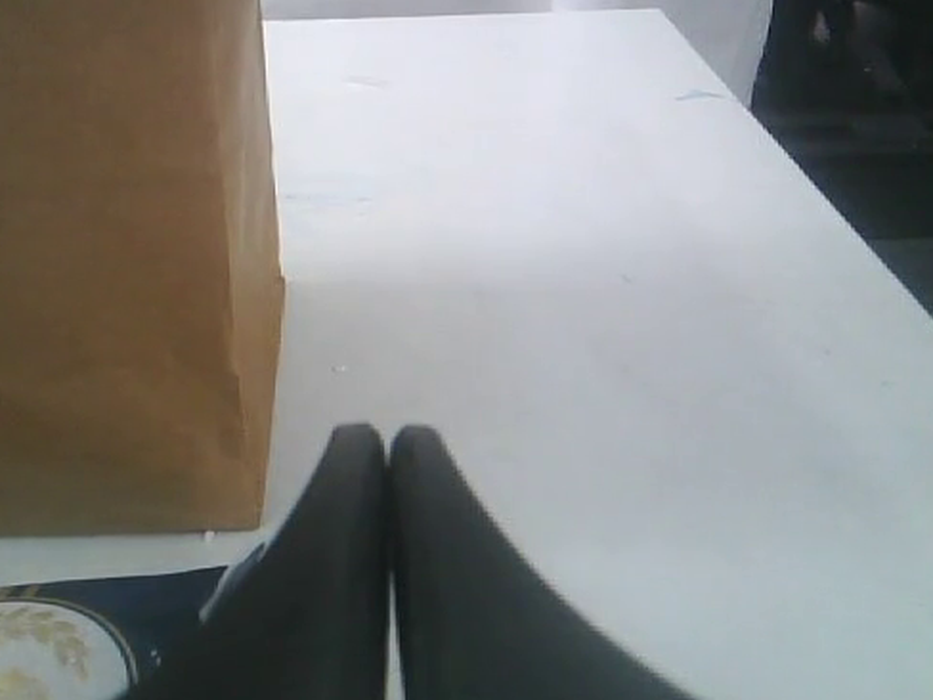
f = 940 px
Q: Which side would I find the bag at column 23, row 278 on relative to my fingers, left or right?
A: Left.
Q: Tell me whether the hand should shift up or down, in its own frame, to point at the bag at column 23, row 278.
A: Down.
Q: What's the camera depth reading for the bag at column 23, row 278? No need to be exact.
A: Around 27 centimeters.
